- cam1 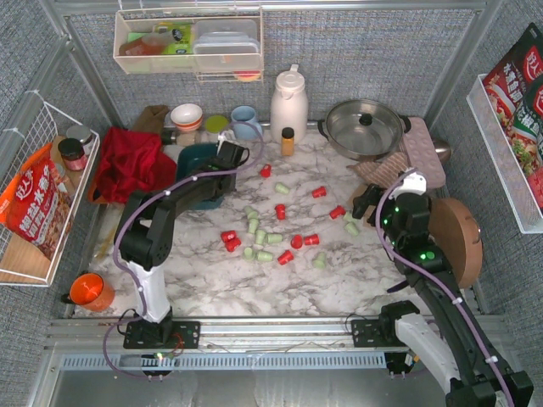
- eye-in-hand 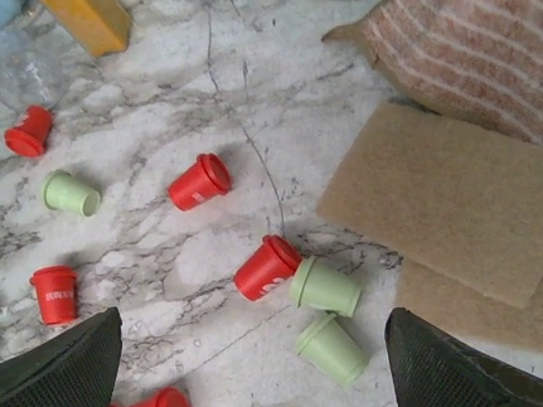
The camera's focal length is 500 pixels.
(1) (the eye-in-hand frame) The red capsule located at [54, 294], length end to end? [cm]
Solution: 4.6
